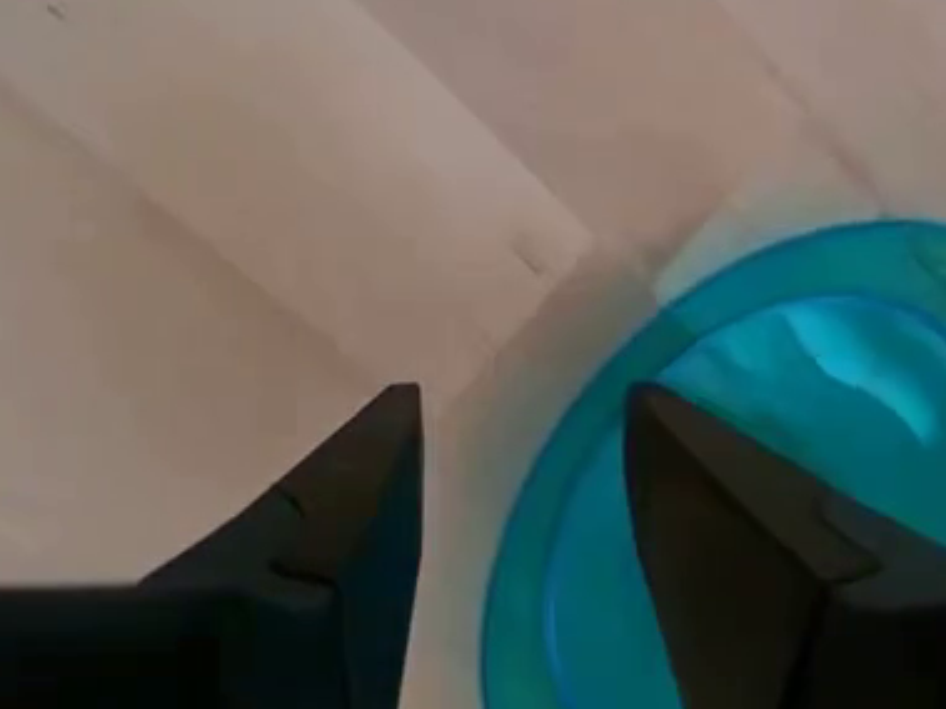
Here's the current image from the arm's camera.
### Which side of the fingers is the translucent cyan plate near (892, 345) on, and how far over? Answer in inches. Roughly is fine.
3 inches to the right

